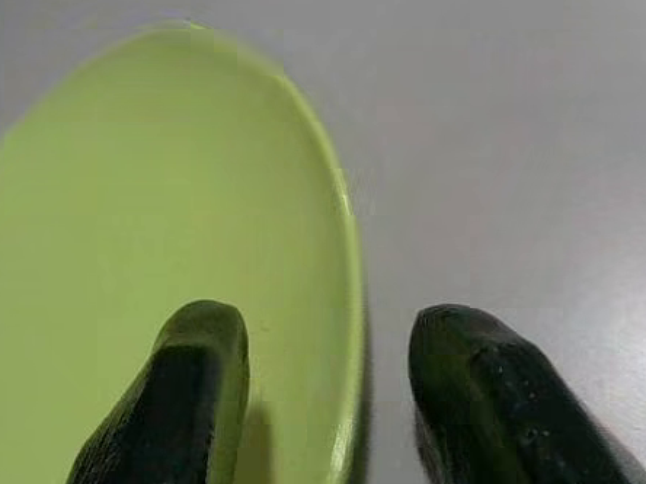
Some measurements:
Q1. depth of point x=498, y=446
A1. Depth: 7.0 cm.

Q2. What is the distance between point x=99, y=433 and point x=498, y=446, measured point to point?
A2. Estimated: 4.7 cm.

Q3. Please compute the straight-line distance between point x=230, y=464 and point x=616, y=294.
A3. Somewhere around 7.4 cm.

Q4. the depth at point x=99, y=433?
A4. About 6.7 cm from the camera.

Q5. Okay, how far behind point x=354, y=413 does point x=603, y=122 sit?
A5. Roughly 3.4 cm farther from the camera.

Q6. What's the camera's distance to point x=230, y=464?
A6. The camera is 7.3 cm from point x=230, y=464.

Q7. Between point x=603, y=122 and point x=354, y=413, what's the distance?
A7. roughly 8.2 cm

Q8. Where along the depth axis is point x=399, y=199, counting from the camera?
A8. It's about 13.2 cm away.

